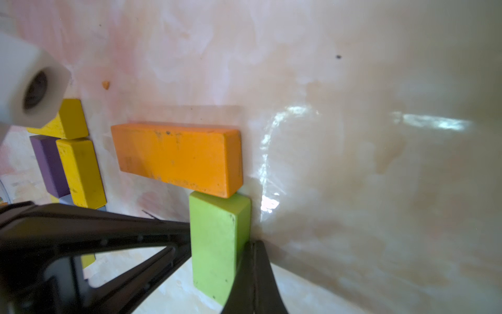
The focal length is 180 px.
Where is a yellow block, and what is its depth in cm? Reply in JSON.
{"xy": [77, 154], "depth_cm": 14.6}
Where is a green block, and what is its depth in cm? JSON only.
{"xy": [220, 217], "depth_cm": 8.4}
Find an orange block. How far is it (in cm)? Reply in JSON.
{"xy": [187, 156], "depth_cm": 8.5}
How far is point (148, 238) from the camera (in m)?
0.10
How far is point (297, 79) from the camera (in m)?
0.07
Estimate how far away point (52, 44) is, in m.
0.15
